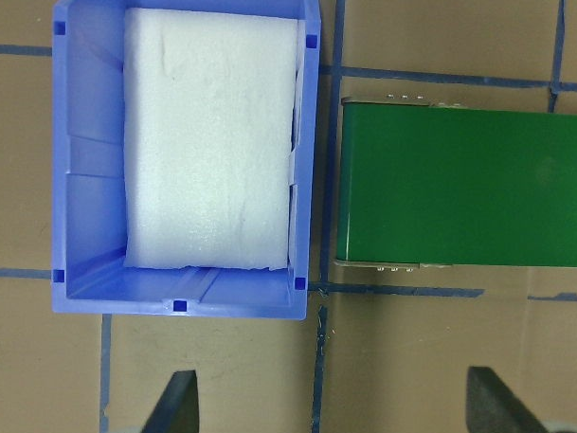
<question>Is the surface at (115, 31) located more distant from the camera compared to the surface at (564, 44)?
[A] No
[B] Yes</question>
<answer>[A] No</answer>
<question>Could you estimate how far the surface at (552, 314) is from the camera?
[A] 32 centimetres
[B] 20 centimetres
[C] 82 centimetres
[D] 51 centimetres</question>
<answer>[D] 51 centimetres</answer>
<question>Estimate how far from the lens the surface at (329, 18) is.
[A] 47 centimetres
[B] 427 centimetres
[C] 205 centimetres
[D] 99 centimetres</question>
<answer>[A] 47 centimetres</answer>
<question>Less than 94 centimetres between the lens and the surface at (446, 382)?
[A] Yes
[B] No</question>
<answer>[A] Yes</answer>
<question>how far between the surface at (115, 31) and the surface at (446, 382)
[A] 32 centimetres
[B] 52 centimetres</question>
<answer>[B] 52 centimetres</answer>
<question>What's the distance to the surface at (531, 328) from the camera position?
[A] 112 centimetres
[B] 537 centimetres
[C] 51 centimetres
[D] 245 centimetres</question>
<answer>[C] 51 centimetres</answer>
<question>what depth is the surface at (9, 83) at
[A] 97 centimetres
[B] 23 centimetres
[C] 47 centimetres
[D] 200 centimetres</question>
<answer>[C] 47 centimetres</answer>
